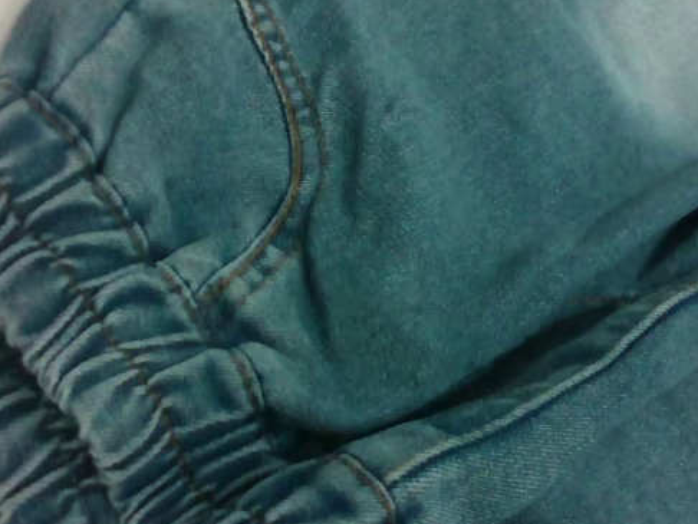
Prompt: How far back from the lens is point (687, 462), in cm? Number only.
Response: 27.6

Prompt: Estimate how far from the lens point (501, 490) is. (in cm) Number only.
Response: 20.5

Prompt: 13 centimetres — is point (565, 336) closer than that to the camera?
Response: no

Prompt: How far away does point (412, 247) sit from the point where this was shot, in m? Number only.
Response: 0.248

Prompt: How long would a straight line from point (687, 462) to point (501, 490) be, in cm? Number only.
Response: 10.0

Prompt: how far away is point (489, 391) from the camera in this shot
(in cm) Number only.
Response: 24.0

